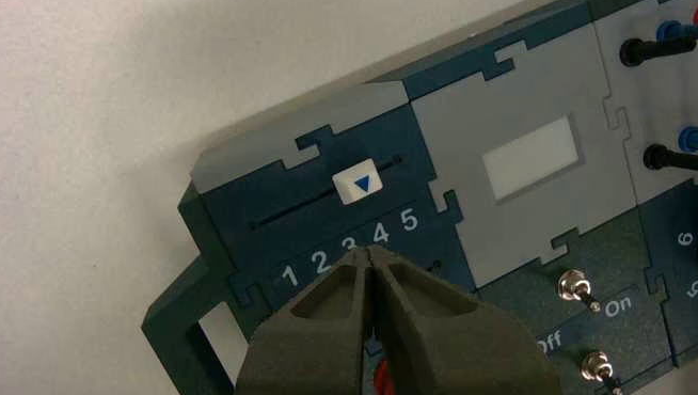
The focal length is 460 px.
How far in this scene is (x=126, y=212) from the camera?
267mm

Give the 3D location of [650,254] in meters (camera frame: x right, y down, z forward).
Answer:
(0.164, 0.031, 0.255)

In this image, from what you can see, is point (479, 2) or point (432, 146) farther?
point (479, 2)

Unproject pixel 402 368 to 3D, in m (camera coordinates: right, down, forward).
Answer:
(0.012, 0.040, 0.108)

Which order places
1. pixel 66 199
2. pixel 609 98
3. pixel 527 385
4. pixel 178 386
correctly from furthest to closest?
pixel 66 199 > pixel 609 98 > pixel 178 386 > pixel 527 385

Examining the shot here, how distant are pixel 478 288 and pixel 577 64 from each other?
11.9 cm

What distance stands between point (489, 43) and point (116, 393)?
0.962 feet

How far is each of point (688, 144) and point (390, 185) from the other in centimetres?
16.5

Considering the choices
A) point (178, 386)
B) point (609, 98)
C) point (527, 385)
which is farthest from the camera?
point (609, 98)

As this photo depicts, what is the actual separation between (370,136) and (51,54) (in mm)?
182

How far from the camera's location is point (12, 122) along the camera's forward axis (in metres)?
0.244

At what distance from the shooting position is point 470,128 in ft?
0.703

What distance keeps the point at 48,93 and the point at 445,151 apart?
21.4 centimetres

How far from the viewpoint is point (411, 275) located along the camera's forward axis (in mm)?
112

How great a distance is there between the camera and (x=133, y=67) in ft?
0.831

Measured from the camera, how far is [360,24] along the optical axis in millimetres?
277

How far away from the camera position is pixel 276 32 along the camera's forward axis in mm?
267

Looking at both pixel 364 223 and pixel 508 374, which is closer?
pixel 508 374

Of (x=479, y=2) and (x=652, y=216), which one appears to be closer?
(x=652, y=216)

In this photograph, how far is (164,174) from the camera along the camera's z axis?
26.7cm

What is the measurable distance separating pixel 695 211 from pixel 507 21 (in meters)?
0.150

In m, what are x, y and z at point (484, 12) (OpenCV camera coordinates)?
(0.086, -0.119, 0.294)

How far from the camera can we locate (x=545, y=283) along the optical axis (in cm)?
24.1
